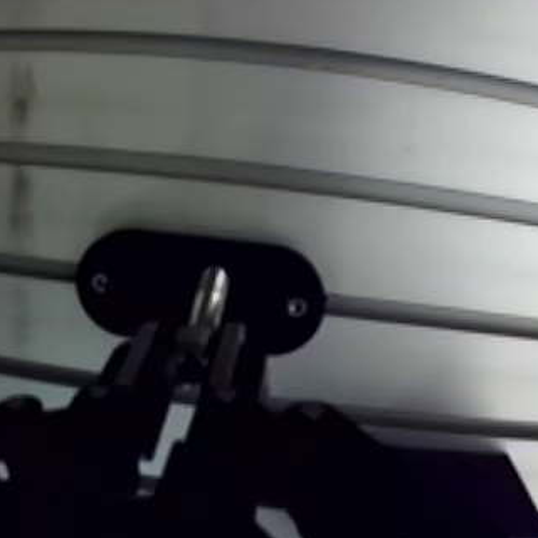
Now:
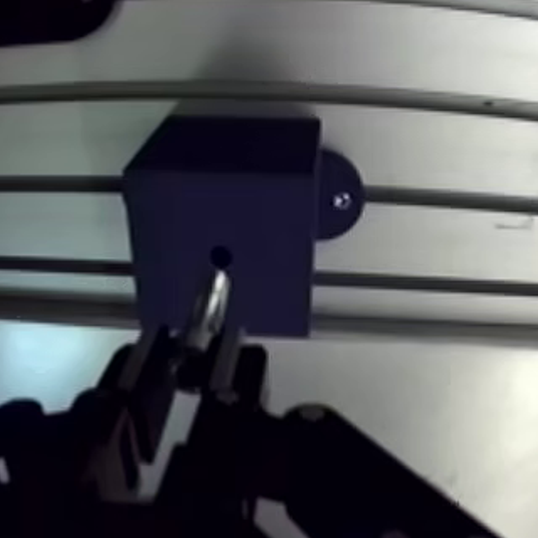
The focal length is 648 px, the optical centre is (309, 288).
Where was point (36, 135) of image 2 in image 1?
hidden
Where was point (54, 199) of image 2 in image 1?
hidden
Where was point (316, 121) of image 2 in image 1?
[509, 459]
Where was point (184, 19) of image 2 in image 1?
[393, 348]
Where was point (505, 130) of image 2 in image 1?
out of view
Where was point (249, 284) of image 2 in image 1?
out of view
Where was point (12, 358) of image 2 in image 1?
out of view
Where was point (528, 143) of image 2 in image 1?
out of view
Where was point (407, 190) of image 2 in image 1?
out of view
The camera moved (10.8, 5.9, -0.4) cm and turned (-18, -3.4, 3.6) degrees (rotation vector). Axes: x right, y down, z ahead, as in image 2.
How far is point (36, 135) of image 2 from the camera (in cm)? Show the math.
In image 1: hidden, so can't triangulate
Depth by eye: about 30.3 cm
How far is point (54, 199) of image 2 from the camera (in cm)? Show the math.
In image 1: hidden, so can't triangulate
Depth by eye: about 32.2 cm
